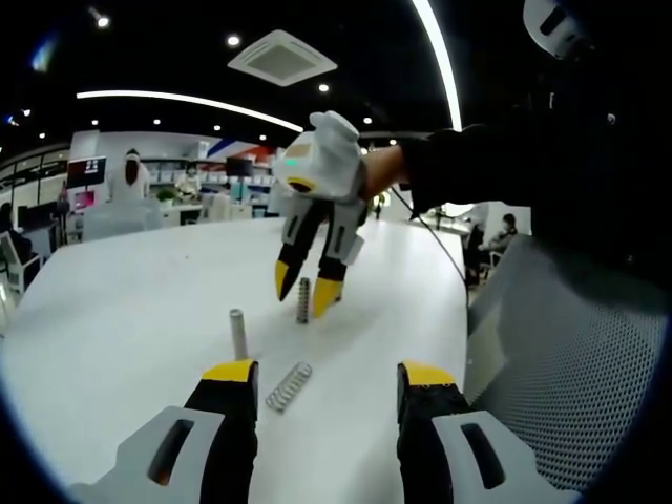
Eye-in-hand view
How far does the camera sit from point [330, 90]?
Roughly 302.4 cm from the viewpoint.

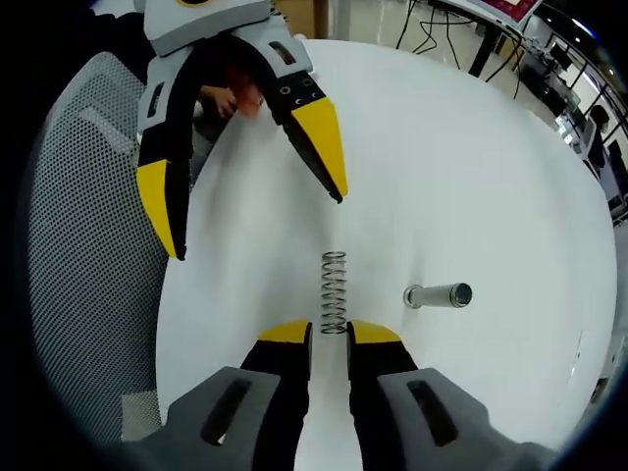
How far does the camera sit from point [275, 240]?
Roughly 14.5 cm from the viewpoint.

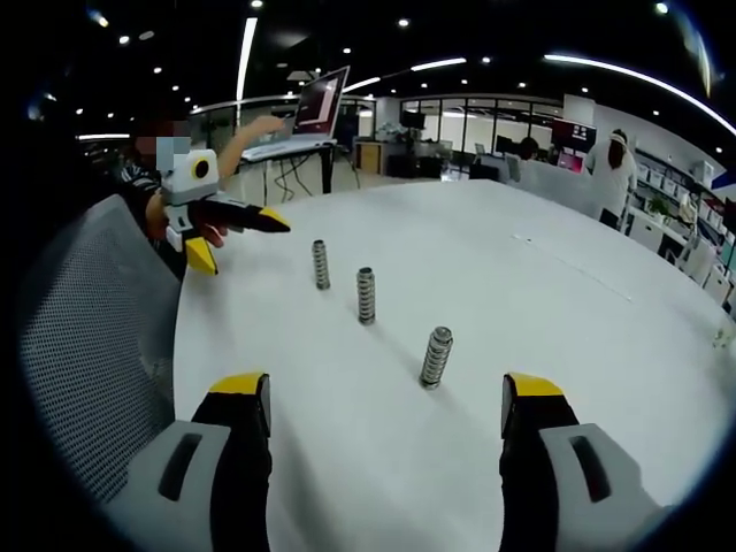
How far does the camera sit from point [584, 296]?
Roughly 27.1 cm from the viewpoint.

